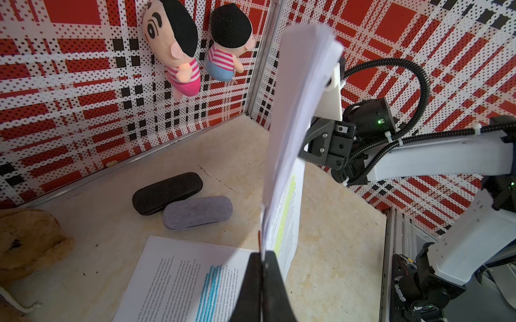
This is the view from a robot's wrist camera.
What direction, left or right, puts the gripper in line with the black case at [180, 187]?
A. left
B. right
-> A. left
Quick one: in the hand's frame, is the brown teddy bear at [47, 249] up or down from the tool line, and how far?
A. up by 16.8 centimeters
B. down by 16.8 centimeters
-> B. down by 16.8 centimeters
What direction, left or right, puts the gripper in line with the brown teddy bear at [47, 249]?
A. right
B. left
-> B. left
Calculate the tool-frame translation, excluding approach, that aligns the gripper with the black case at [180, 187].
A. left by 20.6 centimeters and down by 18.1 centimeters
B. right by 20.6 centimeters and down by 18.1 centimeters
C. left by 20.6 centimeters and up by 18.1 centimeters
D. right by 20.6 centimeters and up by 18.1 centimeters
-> A. left by 20.6 centimeters and down by 18.1 centimeters
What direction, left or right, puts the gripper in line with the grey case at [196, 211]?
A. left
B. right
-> A. left
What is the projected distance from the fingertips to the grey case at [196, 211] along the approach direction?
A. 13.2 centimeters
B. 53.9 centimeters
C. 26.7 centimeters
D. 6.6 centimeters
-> C. 26.7 centimeters
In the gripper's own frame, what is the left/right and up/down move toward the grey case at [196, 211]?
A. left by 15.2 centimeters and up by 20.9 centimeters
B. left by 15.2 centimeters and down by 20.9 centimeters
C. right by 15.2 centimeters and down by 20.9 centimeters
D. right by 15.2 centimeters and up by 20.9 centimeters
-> B. left by 15.2 centimeters and down by 20.9 centimeters
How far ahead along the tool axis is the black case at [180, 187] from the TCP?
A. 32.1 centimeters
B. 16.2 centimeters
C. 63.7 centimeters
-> A. 32.1 centimeters
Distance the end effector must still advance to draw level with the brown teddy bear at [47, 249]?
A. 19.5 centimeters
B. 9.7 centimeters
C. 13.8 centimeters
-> C. 13.8 centimeters
